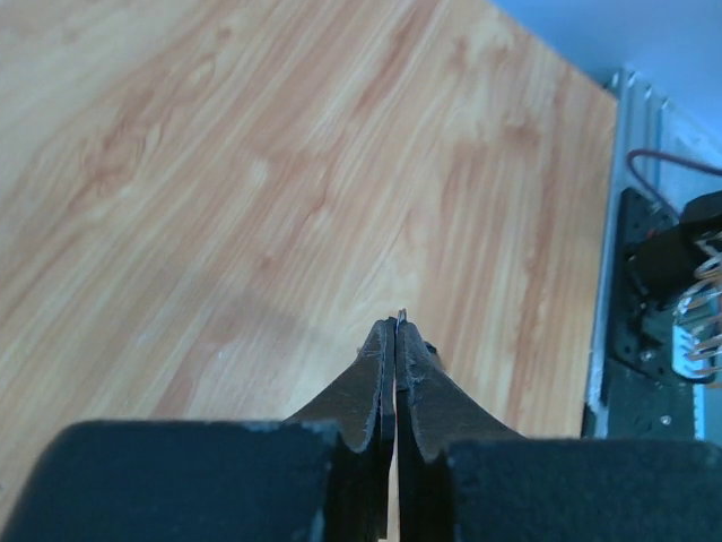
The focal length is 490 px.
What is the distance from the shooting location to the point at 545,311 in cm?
38.5

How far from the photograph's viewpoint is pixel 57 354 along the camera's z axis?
9.75 inches

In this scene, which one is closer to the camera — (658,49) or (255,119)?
(255,119)

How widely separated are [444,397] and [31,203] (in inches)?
10.59

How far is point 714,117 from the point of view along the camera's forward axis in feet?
1.97

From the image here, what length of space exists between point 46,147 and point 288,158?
139 millimetres

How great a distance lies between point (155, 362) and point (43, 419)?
5.3cm

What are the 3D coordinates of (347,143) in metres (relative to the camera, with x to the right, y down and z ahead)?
(-0.009, -0.096, 0.370)

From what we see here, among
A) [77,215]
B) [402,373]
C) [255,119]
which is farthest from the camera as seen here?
[255,119]

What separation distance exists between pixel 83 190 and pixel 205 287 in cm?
8.5

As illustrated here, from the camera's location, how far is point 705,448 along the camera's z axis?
0.105ft

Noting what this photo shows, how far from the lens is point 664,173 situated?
537 mm

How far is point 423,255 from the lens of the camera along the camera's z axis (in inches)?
14.09

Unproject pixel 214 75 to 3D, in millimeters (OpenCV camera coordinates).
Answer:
(-101, -136, 347)

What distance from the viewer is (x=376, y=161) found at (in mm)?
375

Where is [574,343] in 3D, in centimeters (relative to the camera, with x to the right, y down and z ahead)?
(17.4, 5.9, 38.4)

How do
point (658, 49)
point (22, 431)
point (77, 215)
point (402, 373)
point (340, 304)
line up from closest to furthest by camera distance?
1. point (402, 373)
2. point (22, 431)
3. point (77, 215)
4. point (340, 304)
5. point (658, 49)

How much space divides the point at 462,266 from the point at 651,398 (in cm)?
19.8

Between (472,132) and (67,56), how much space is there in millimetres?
305

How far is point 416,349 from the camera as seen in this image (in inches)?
4.63

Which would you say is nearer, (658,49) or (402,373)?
(402,373)

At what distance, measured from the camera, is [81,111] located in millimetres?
300

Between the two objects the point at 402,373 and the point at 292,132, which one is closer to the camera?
the point at 402,373
